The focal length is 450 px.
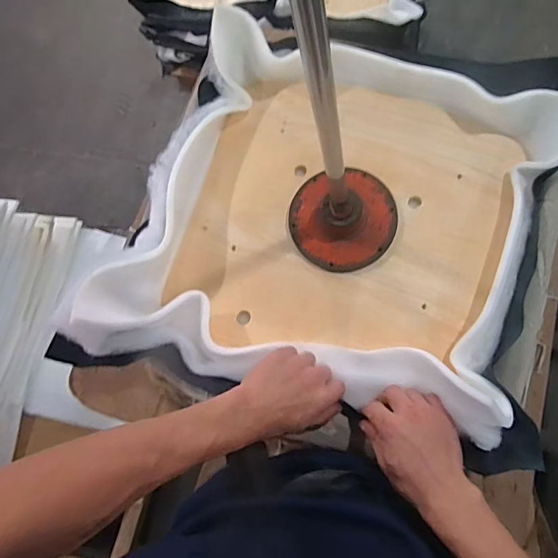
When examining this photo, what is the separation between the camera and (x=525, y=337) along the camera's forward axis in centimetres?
53.0

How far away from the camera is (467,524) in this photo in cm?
41.5

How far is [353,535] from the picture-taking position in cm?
38.6

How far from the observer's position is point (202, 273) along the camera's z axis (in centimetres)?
66.0

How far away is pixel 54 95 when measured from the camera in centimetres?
201.2

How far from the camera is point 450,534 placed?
1.375ft

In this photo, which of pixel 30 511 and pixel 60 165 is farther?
pixel 60 165

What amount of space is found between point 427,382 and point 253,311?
9.39 inches

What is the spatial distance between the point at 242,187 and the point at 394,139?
233 millimetres

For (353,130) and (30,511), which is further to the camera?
(353,130)

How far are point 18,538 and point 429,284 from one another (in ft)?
1.53

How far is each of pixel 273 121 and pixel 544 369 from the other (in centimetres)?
52.4

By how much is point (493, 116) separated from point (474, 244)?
18.5cm

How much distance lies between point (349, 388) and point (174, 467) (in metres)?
0.21

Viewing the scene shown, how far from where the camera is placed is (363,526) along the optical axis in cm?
39.3

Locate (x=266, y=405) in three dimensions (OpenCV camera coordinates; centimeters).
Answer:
(-0.9, 12.4, 48.5)

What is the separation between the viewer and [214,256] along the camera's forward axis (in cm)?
66.1

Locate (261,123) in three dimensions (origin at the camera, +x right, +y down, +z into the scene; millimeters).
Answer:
(-24, -240, 682)

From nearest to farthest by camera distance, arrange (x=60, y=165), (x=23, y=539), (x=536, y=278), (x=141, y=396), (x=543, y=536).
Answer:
(x=23, y=539) < (x=536, y=278) < (x=141, y=396) < (x=543, y=536) < (x=60, y=165)

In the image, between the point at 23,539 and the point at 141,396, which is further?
the point at 141,396

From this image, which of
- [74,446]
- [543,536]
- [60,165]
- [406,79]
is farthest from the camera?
[60,165]

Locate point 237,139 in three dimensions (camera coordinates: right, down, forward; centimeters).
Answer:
(-6.1, -21.8, 69.3)

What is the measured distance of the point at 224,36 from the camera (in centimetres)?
63.8
